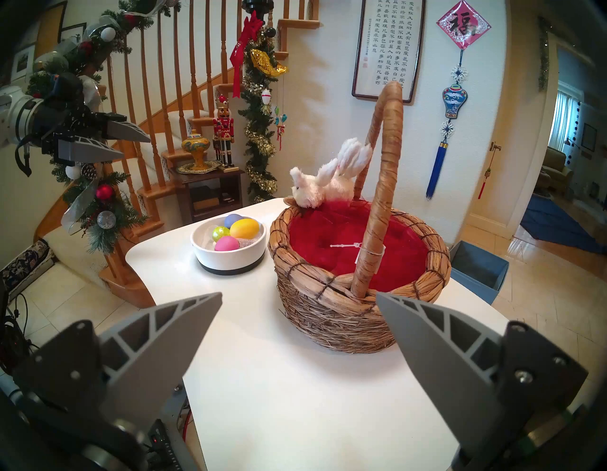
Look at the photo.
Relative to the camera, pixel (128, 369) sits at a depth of 0.06 m.
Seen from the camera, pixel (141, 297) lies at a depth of 1.23 m.
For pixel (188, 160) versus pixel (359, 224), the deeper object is pixel (188, 160).
